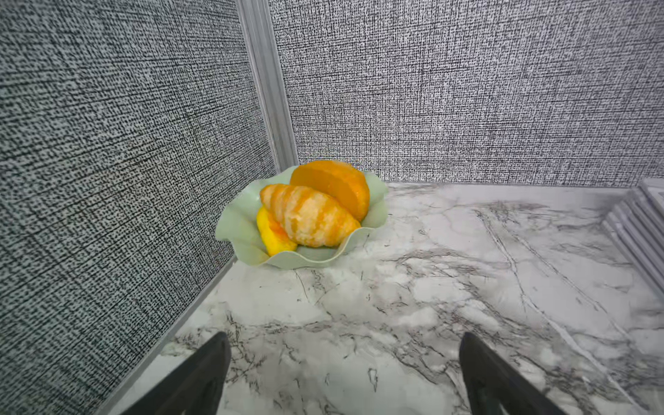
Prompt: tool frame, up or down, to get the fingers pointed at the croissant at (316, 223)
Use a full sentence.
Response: In the end effector's frame, the vertical direction toward the croissant at (316, 223) is down.

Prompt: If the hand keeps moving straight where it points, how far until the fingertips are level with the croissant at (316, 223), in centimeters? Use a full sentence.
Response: Along the tool axis, the croissant at (316, 223) sits beyond the tool tip by 16 centimeters.

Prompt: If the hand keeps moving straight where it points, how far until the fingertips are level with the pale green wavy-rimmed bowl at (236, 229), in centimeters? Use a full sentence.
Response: Along the tool axis, the pale green wavy-rimmed bowl at (236, 229) sits beyond the tool tip by 17 centimeters.

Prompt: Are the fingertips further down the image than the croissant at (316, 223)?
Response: Yes.

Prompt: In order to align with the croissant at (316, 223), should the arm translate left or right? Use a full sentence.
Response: Horizontally, the croissant at (316, 223) is offset from the gripper to the left.

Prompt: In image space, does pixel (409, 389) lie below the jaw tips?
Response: Yes.

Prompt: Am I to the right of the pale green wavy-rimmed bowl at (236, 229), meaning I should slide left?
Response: yes

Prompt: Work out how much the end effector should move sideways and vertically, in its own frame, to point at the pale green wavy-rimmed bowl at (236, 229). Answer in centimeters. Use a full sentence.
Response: The in-plane displacement from the gripper axis to the pale green wavy-rimmed bowl at (236, 229) amounts to 12 centimeters left and 5 centimeters down.

